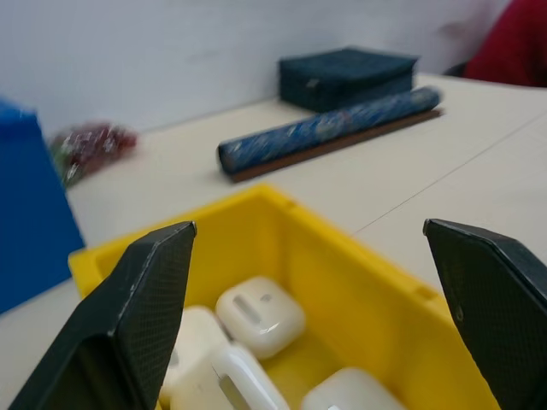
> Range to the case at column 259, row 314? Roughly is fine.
21 cm
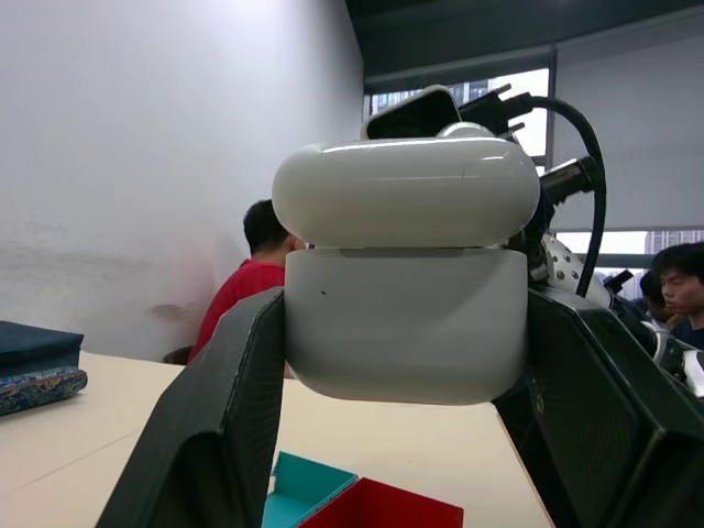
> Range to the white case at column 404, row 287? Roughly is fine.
9 cm
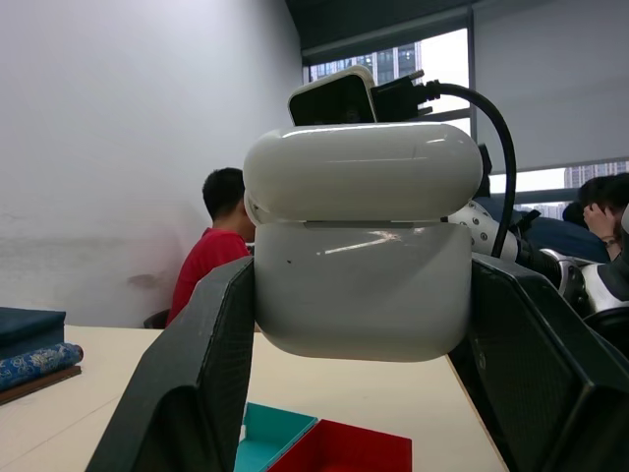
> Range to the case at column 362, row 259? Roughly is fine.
9 cm
